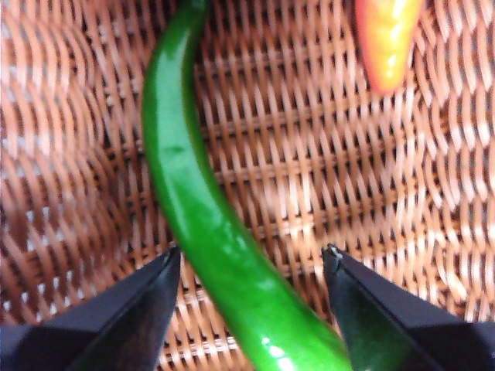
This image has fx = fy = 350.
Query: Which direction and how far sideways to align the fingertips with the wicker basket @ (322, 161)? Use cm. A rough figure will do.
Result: 3 centimetres to the right
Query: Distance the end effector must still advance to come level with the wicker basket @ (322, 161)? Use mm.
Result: about 37 millimetres
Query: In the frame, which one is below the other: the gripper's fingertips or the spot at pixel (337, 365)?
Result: the spot at pixel (337, 365)
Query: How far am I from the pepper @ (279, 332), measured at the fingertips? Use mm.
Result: about 22 millimetres
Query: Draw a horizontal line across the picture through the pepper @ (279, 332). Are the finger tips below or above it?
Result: above
